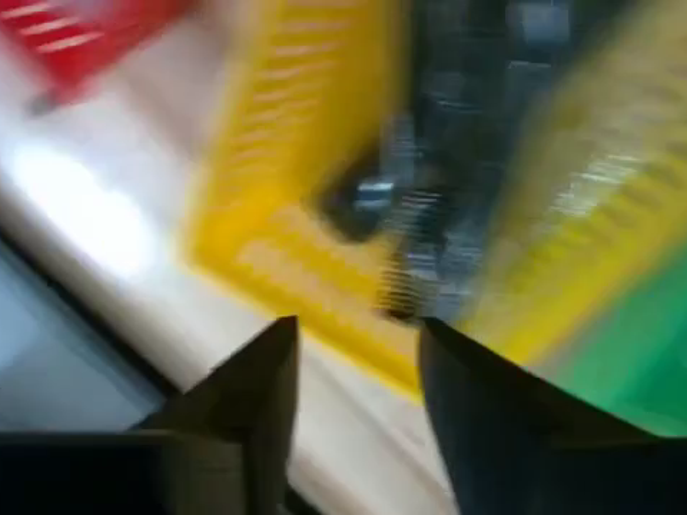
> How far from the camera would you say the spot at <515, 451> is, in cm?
6.3 cm
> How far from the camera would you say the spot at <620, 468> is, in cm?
4.5 cm
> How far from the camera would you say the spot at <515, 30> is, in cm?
12.6 cm
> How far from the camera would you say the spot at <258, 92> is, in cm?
14.4 cm
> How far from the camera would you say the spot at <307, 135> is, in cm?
17.6 cm
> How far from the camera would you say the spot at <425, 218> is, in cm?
14.4 cm
